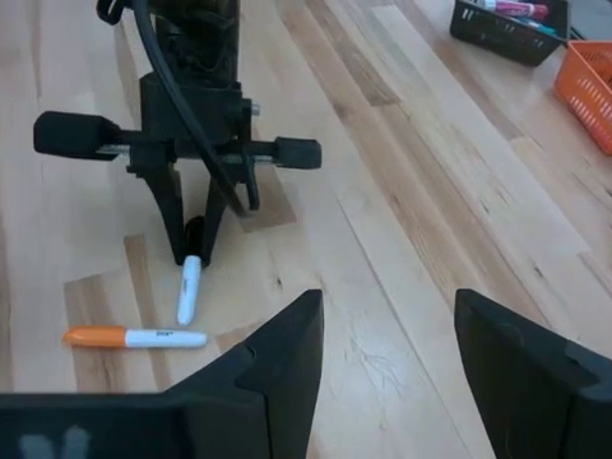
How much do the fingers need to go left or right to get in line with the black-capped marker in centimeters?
For the fingers to line up with the black-capped marker, the hand should shift 12.5 cm to the left.
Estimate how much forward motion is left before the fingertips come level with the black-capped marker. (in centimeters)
Looking down the gripper's axis, the fingertips are behind the black-capped marker by 16.5 cm.
